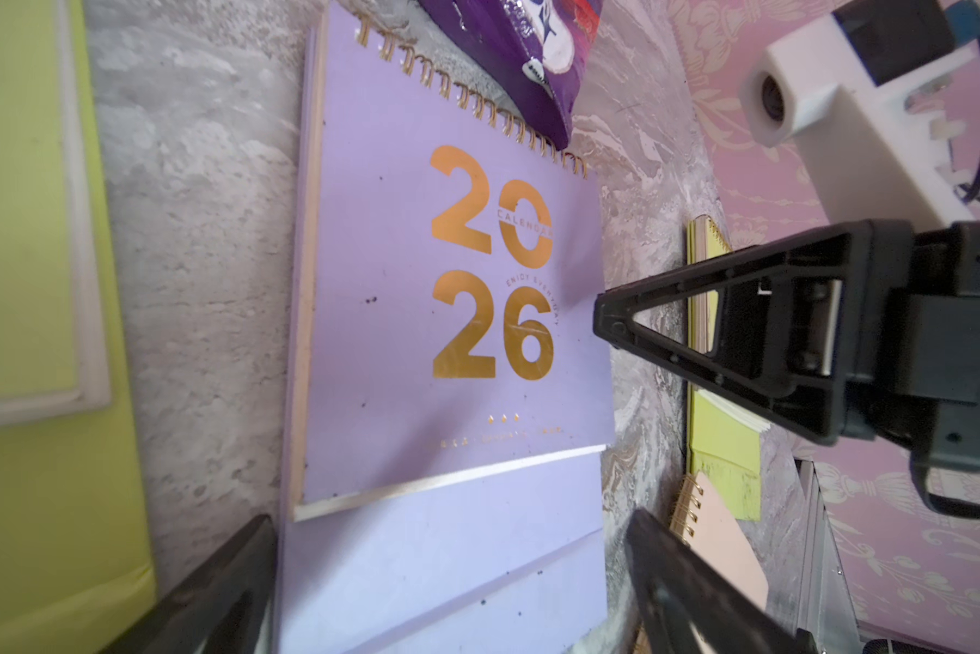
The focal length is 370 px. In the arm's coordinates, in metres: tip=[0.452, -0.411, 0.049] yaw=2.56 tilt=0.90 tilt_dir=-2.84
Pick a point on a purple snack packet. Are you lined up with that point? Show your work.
Purple snack packet: at (528, 39)
Going straight down, the gripper lands at: (411, 509)
Offset right in the image ≈ 0.043 m
Offset up in the image ≈ 0.168 m
Image right, in the arm's axes = (cos(yaw), sin(yaw)) = (cos(2.56), sin(2.56)) = (-0.836, 0.549)
Image up, in the arm's axes = (-sin(yaw), cos(yaw)) = (-0.549, -0.836)
Move = offset right · image right + offset up · image up = 0.043 · (-0.836, 0.549) + 0.168 · (-0.549, -0.836) = (-0.128, -0.117) m
New position = tip + move = (0.452, -0.411) + (-0.128, -0.117) = (0.324, -0.528) m
Length of the move = √((-0.128)² + (-0.117)²) = 0.173 m
Lined up (within 0.02 m)? 0.173 ≥ 0.02, so no
